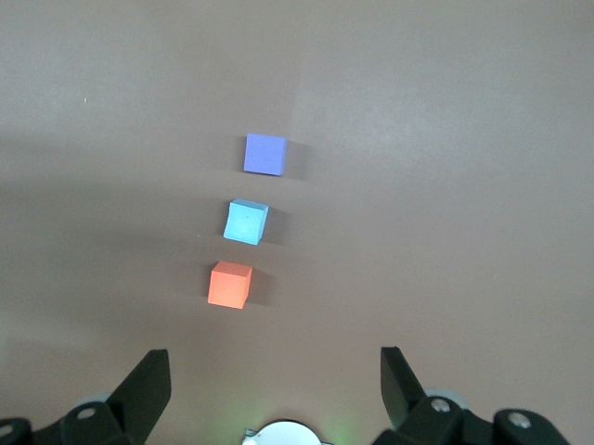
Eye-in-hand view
Q: In this picture, how far from the camera is the purple block at (264, 153)? Give it in millimetres. Leave out the unit.
A: 574
Q: Is it the case that the orange block at (230, 284) lies farther from the camera than the point at (134, 431)? True or false?
A: True
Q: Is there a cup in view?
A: No, there isn't.
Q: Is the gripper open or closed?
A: It's open.
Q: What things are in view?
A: A blue-purple block, a light blue block, an orange block, two black gripper fingers and a white rounded object at the bottom edge, on a plain grey-brown surface.
